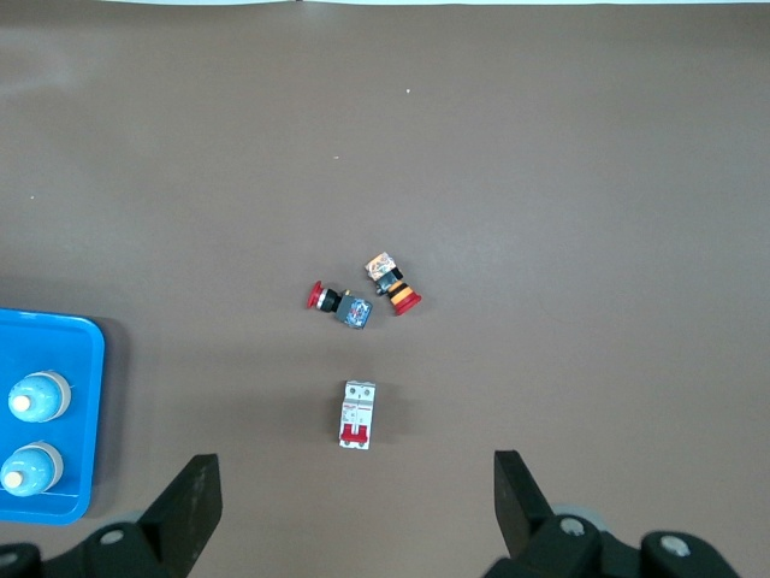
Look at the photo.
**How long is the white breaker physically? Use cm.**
Around 8 cm.

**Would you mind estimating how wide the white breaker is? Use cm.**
Around 4 cm.

